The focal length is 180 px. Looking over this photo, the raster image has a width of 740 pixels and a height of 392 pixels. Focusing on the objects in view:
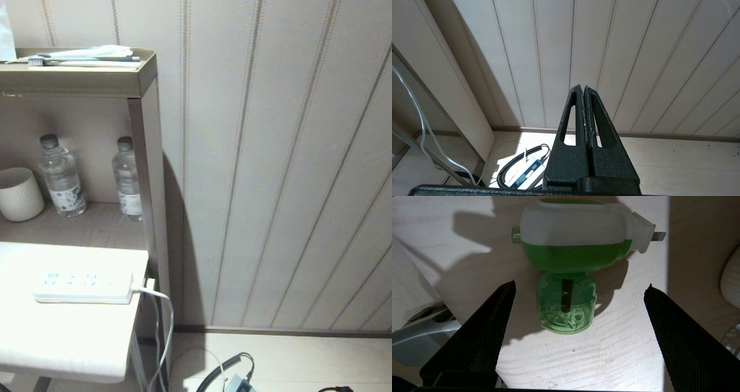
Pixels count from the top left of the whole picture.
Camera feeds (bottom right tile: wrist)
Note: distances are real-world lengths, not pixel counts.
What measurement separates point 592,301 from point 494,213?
0.300 ft

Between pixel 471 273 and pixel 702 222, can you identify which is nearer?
pixel 471 273

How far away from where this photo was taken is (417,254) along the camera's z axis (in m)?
0.123

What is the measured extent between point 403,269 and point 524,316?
1.013 m

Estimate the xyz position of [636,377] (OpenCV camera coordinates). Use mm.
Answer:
(96, 112, 244)

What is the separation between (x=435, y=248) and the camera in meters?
0.123

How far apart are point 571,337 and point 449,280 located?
0.120 meters

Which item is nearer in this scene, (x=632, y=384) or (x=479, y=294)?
(x=479, y=294)

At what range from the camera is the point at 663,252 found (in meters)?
0.162

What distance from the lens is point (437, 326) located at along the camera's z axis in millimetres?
707

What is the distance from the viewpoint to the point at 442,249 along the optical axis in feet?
0.406

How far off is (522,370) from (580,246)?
0.158 metres

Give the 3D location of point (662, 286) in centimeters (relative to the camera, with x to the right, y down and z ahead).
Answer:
(9.7, -1.0, 17.9)

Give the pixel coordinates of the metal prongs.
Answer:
(658, 236)

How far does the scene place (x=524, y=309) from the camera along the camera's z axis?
0.159 metres

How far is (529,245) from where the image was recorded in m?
0.096

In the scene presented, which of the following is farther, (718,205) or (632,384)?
(632,384)

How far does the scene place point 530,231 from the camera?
0.305ft
